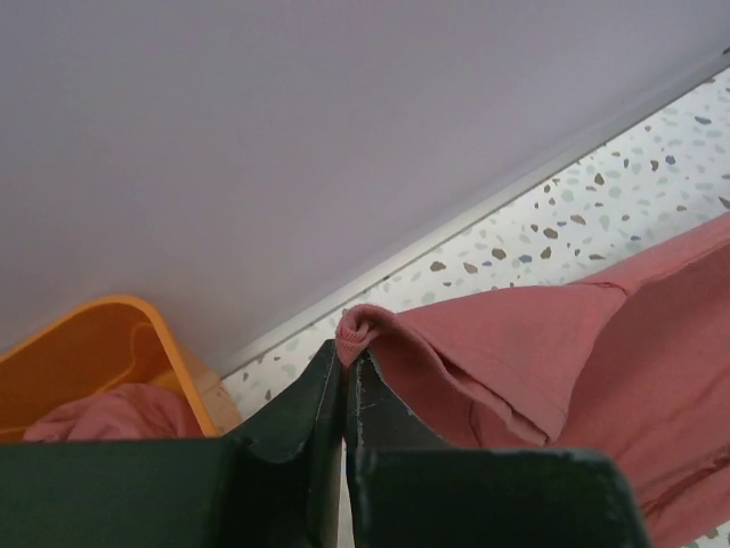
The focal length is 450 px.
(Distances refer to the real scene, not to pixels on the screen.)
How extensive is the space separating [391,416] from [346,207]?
16.78 inches

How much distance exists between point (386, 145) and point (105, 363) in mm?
376

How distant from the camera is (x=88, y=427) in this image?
0.415 meters

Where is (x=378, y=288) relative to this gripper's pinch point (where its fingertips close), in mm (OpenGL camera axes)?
(15, 11, -415)

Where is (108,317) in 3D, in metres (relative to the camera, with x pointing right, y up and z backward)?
(-0.254, -0.039, -0.424)

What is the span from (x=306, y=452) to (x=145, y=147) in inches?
13.59

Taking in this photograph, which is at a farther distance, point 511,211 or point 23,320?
point 511,211

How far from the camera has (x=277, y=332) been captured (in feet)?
1.838

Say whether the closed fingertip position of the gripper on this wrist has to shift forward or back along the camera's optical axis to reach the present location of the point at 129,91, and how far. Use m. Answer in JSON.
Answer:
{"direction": "forward", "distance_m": 0.161}

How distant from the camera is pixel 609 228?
54.5cm

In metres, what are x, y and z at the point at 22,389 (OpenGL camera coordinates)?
(-0.344, -0.110, -0.432)

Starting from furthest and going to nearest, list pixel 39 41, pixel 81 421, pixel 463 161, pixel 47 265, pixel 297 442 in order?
pixel 463 161 → pixel 81 421 → pixel 47 265 → pixel 39 41 → pixel 297 442

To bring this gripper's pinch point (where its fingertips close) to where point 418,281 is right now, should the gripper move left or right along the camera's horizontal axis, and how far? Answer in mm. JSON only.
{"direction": "right", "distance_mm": 65}

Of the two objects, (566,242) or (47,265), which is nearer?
(47,265)

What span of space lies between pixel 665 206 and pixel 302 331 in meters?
0.476

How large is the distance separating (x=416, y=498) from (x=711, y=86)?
826mm

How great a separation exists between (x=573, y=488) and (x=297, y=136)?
406 mm

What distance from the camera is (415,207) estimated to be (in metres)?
0.558

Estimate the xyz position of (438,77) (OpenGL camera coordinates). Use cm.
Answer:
(6.5, 19.7, -43.6)

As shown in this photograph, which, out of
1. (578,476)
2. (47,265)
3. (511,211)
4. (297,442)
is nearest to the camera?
(578,476)

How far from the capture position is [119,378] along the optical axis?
0.491 meters

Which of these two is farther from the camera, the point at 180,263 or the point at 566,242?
the point at 566,242

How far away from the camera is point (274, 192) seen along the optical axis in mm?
434

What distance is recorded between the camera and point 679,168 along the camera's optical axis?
572 millimetres

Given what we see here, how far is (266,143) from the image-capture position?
391 millimetres

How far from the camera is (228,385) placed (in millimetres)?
531

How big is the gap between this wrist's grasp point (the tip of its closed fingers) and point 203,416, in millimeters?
235
